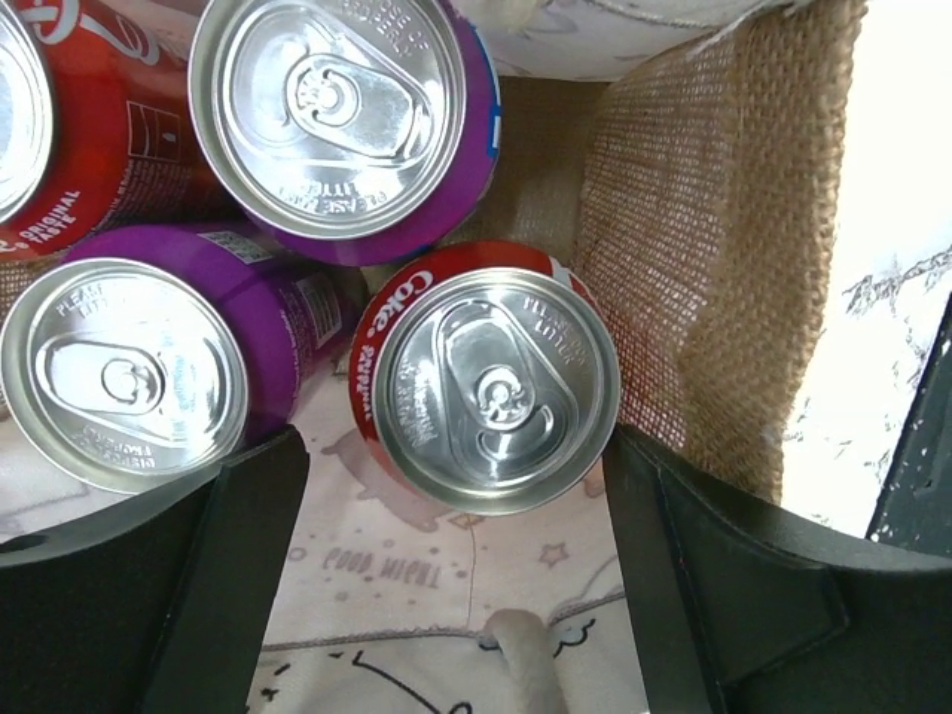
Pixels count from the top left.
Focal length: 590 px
* **gripper advance to level with the purple beverage can at 345,115:** 29 millimetres.
* **fingertip plane to the canvas bag at 603,155:** 95 millimetres.
* **the Coke can at 484,378 from gripper fingertips:** 33 millimetres.
* **gripper tip distance to the red can at 100,155:** 101 millimetres.
* **left/right shift for the purple beverage can at 345,115:** Left: 19 millimetres.
